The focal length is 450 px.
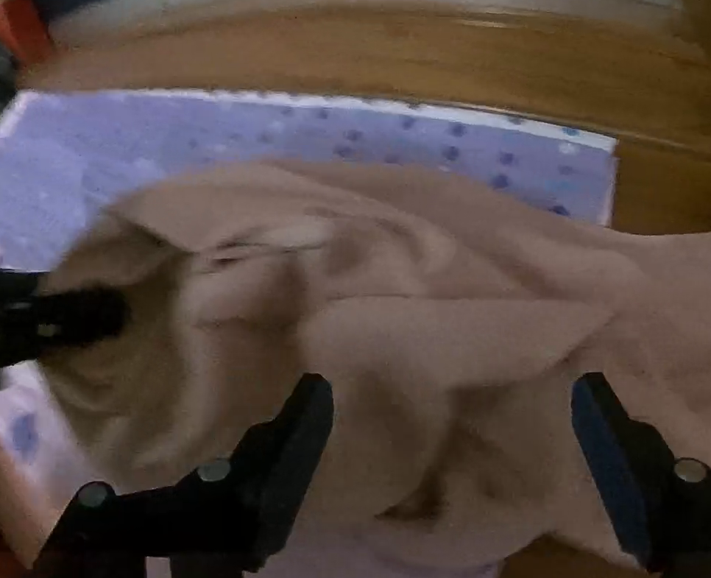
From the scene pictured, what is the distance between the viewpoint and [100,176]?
380 millimetres

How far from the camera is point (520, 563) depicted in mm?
144

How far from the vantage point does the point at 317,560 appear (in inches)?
6.36

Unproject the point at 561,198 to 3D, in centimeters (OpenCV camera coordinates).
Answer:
(10.6, -4.7, 21.4)

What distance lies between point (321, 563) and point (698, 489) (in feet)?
0.487

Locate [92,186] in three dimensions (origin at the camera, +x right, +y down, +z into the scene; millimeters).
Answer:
(-266, -93, 384)

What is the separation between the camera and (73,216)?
1.208 ft

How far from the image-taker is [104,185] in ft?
1.228

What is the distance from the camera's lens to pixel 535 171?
0.719ft

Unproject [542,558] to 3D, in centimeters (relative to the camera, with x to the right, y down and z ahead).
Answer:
(6.7, 10.8, 14.3)

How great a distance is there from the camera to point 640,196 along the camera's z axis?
197 mm

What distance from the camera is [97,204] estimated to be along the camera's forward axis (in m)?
0.365

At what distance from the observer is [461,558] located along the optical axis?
0.148 metres
